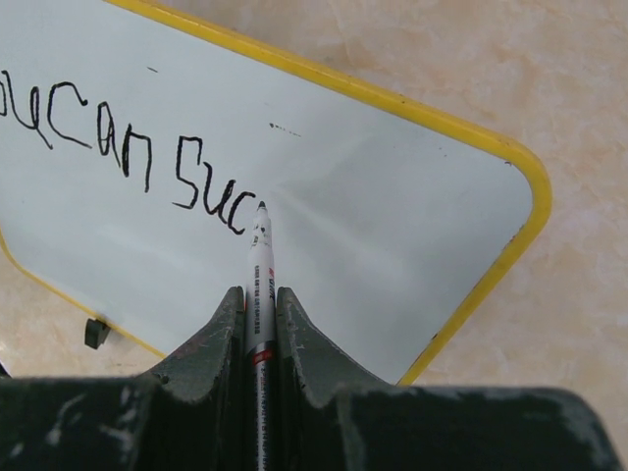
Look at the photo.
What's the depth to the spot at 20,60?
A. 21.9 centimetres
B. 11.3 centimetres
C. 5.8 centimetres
A
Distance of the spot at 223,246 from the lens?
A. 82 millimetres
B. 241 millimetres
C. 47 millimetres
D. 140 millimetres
B
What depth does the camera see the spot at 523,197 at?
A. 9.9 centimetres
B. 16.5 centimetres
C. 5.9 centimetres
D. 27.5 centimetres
B
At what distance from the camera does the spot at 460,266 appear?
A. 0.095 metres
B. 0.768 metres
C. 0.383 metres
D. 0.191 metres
D
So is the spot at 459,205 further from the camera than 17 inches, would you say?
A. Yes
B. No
B
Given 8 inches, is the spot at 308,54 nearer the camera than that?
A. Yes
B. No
B
